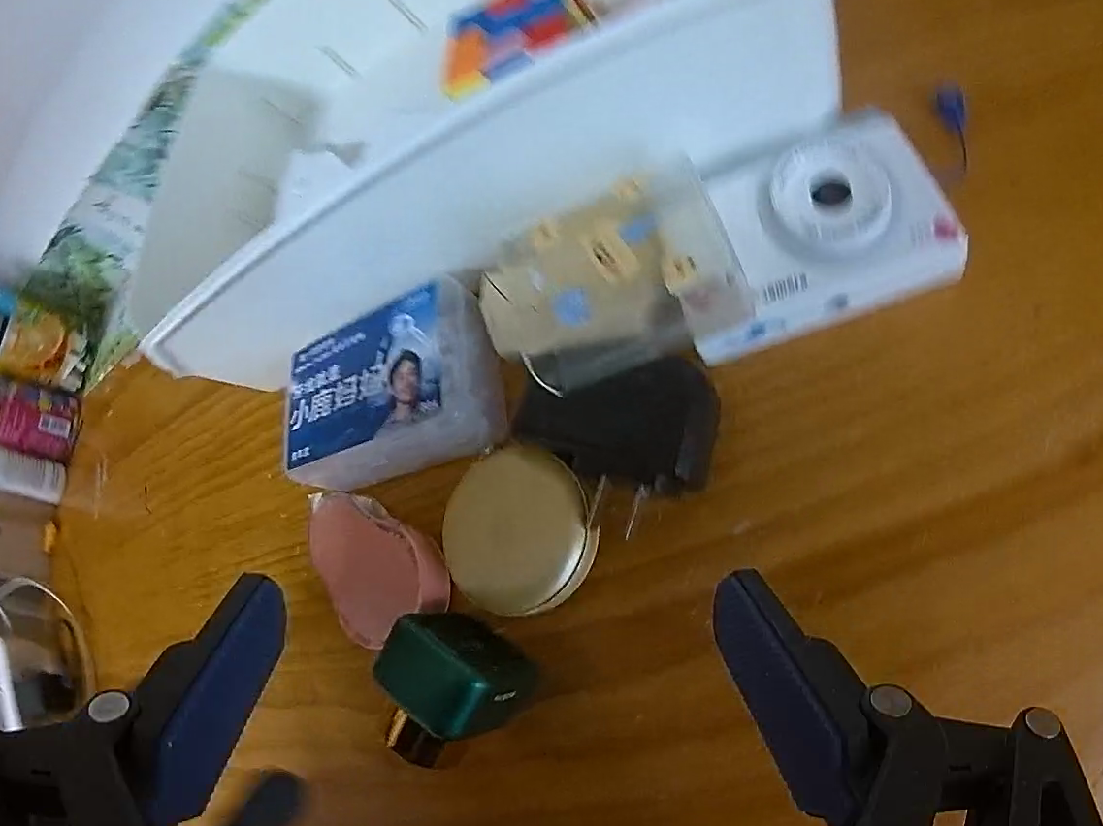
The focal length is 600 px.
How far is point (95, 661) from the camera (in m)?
0.376
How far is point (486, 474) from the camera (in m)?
0.195
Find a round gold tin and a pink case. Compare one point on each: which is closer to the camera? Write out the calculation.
Round gold tin: pixel (518, 530), depth ~ 18.2 cm
Pink case: pixel (373, 574), depth ~ 21.0 cm
Depths: 18.2 < 21.0
Answer: round gold tin
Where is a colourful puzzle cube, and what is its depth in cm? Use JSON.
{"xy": [518, 26], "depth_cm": 18.9}
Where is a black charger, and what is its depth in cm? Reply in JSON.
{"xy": [630, 424], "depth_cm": 16.1}
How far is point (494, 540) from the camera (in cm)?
18.6
